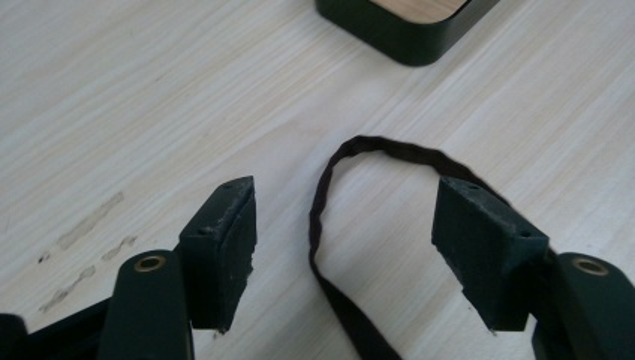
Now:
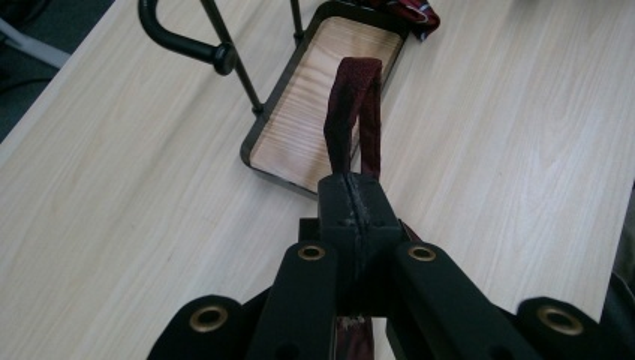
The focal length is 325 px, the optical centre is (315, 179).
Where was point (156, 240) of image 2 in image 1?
[153, 55]
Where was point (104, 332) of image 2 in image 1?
[32, 140]
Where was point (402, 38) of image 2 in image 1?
out of view
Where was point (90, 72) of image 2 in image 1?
out of view
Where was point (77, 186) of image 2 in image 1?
out of view
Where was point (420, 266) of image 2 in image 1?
on the gripper
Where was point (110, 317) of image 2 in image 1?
[50, 125]
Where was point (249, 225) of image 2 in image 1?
[284, 67]
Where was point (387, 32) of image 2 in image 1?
out of view
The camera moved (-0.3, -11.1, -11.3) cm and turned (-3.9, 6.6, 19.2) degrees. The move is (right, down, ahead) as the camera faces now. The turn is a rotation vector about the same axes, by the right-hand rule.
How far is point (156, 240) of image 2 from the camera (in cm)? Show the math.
In image 1: (153, 55)
Lens distortion: small
With the camera's turn undone = (153, 55) rotated by (3.9, -6.6, -19.2) degrees = (59, 93)
Disparity in y = 93 - 240 = -147 px
Pixels from centre = 93 - 179 = -86 px
Depth = (focal length * move down - pixels from centre * move ahead) / disparity = (325 * (-11.1) - (-86) * (-11.3)) / (-147) = (-3607.5 - 971.8) / (-147) = -4579.3 / (-147) = 31.2 cm
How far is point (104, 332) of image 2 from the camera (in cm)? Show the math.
In image 1: (32, 140)
Lens distortion: small
With the camera's turn undone = (32, 140) rotated by (3.9, -6.6, -19.2) degrees = (-42, 226)
Disparity in x = -42 - 104 = -146 px
Pixels from centre = -42 - 315 = -357 px
Depth = (focal length * move right - pixels from centre * move ahead) / disparity = (325 * (-0.3) - (-357) * (-11.3)) / (-146) = (-97.5 - 4034.1) / (-146) = -4131.6 / (-146) = 28.3 cm
